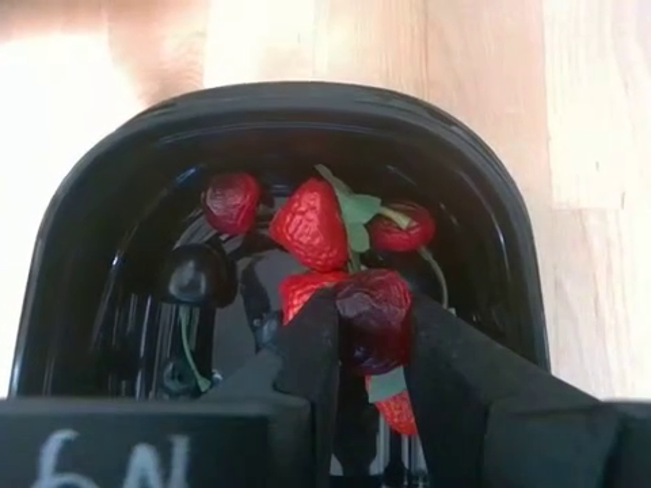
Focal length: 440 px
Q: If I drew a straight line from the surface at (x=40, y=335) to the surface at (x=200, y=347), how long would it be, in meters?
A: 0.055m
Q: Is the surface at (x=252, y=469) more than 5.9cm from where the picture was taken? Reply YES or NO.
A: NO
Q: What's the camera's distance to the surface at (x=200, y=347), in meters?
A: 0.173m
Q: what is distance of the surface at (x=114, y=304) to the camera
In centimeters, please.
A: 16.4cm
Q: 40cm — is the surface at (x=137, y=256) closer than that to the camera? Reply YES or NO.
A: YES
